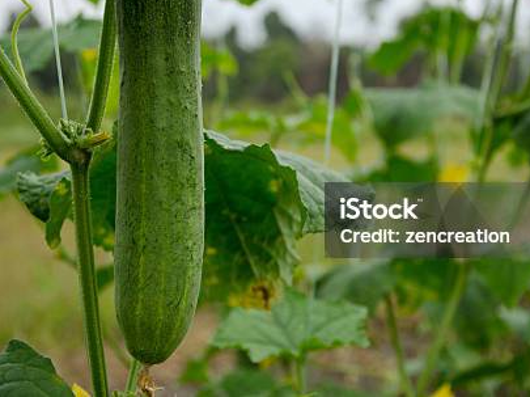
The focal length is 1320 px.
<question>What distance is the cucumber located at x=157, y=151 from the camera at? (Unit: centimeters)</question>
<answer>59.2 cm</answer>
<question>Estimate depth: the large green leaf located at x=233, y=210. (Unit: centimeters)</question>
<answer>74.6 cm</answer>
<question>How far is the large green leaf located at x=233, y=210 to the cucumber located at x=157, y=151? (Unit: centimeters)</question>
<answer>16.1 cm</answer>
<question>How far off is the surface at x=138, y=176 from whoever took this picture? (Unit: centimeters)</question>
<answer>59.3 cm</answer>
<question>Find the depth of the surface at x=162, y=258. (Unit: centimeters)</question>
<answer>59.2 cm</answer>
